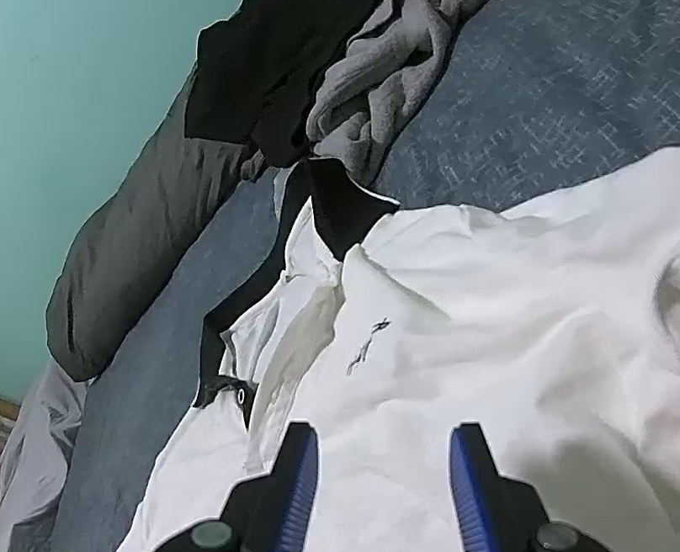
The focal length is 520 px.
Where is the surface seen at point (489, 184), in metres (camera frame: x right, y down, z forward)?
(0.080, -0.050, 0.269)

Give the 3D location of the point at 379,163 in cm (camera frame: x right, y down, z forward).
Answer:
(3.0, -8.9, 40.5)

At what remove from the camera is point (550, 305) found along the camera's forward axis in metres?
0.165

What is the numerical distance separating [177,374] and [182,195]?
0.378 metres

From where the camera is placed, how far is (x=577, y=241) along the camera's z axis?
6.29 inches

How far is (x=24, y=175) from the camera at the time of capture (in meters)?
1.237

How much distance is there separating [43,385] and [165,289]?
0.727 metres

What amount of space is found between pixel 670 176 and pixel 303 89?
0.469 metres

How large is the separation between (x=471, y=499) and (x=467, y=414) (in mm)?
93

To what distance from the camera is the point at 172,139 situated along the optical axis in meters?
0.902

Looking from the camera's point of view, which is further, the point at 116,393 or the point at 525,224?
the point at 116,393

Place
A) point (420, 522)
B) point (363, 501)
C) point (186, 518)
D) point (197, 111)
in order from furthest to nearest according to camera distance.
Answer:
1. point (197, 111)
2. point (186, 518)
3. point (363, 501)
4. point (420, 522)

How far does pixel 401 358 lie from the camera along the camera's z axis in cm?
21.8

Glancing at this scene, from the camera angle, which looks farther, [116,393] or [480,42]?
[116,393]

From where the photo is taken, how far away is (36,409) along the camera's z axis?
137.3 cm

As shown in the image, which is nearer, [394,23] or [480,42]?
[480,42]

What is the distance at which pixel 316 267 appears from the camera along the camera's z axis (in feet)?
1.220

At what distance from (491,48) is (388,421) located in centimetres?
28.5

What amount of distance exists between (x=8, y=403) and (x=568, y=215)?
2.308 m

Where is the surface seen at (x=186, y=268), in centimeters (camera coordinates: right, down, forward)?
(-27.1, -1.4, 88.8)

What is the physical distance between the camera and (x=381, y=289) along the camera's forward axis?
0.816ft

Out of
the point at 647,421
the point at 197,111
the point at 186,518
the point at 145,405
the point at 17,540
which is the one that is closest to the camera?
the point at 647,421

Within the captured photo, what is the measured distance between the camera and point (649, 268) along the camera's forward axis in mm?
124
